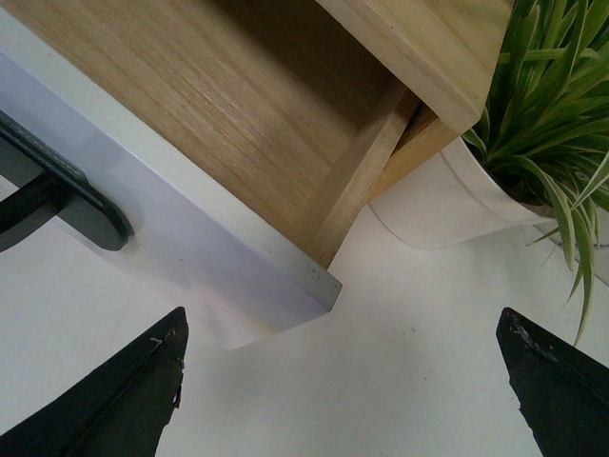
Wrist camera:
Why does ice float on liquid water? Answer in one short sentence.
Ice floats because it is less dense than liquid water.
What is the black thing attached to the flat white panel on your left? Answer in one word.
Handle
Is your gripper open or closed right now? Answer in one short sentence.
My gripper is open.
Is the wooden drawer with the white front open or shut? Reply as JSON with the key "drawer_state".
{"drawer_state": "open"}
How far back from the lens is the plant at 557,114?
Its depth is about 27.5 centimeters.
